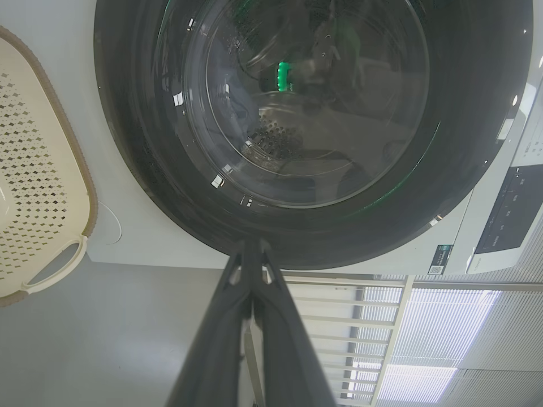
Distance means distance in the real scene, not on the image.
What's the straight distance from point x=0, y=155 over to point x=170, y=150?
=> 10.4in
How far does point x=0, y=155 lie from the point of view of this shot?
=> 14.4in
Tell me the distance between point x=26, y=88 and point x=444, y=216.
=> 22.0in
